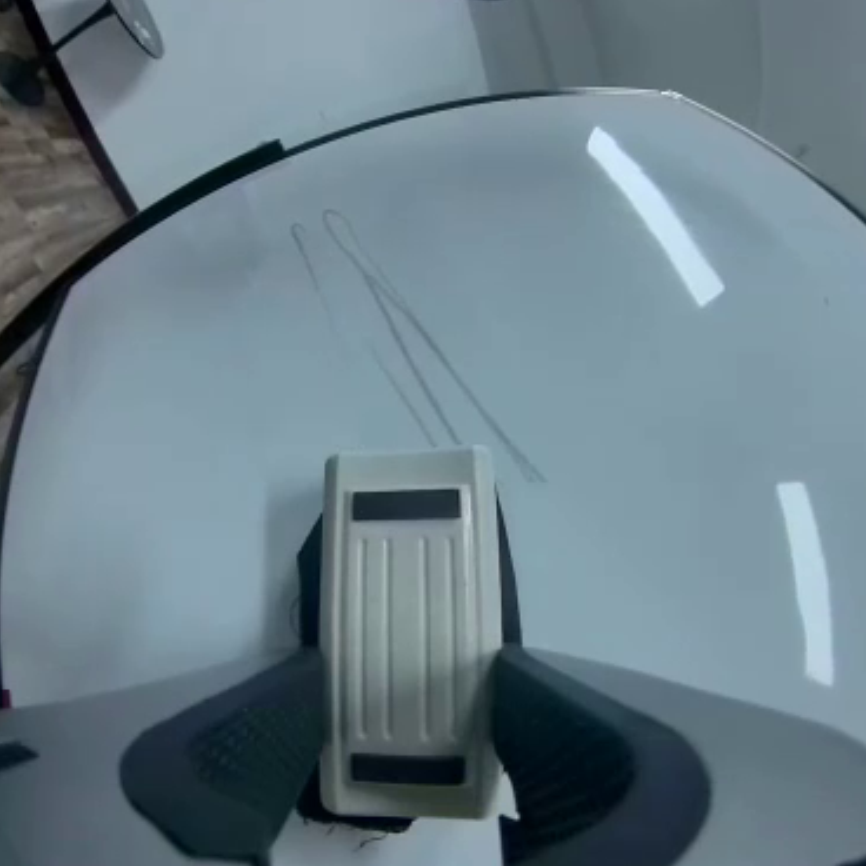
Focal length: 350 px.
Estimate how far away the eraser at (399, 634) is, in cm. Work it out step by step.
True size ≈ 5.1 cm
Endpoints: (318, 634), (502, 634)
Size in pixels = 502 - 318 = 184 px
Depth = focal length × true size / size in pixels = 350 × 5.1 / 184 = 9.7 cm
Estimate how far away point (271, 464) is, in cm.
15.8
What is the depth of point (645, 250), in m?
0.164
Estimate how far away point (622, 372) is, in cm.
14.0
